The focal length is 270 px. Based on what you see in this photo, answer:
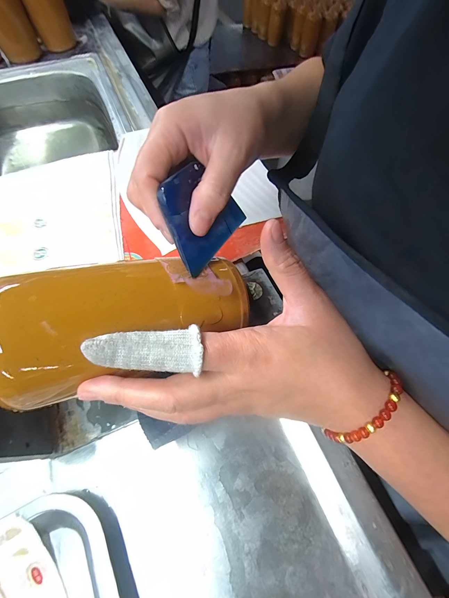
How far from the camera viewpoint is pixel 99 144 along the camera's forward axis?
1.983 ft

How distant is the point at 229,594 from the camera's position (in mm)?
197

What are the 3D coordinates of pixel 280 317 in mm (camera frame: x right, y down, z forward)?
(36, 12, 175)

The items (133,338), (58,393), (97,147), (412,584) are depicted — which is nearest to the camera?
(133,338)

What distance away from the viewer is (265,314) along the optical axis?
0.943ft

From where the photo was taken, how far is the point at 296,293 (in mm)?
169

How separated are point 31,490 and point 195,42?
114.0cm

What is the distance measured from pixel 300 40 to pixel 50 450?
86.92 inches

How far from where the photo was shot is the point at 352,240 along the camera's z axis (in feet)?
0.592

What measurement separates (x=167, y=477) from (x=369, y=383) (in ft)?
0.603

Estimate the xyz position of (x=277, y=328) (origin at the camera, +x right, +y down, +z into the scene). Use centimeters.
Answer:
(3.2, 1.8, 16.3)

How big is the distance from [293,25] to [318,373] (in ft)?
7.407

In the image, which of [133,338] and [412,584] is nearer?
[133,338]

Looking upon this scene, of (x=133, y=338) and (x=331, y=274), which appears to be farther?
(x=331, y=274)

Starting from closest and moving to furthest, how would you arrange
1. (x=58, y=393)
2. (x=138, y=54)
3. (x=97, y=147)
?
(x=58, y=393), (x=97, y=147), (x=138, y=54)

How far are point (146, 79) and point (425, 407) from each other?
3.501 feet

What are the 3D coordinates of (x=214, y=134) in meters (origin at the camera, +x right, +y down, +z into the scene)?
(-0.007, -0.108, 0.179)

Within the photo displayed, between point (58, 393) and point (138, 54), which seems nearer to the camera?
point (58, 393)

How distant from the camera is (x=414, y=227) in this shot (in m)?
0.156

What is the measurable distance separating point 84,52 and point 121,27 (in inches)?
11.53

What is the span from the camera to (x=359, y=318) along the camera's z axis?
0.586ft

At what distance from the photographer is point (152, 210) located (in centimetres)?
17.7

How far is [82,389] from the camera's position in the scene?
152mm
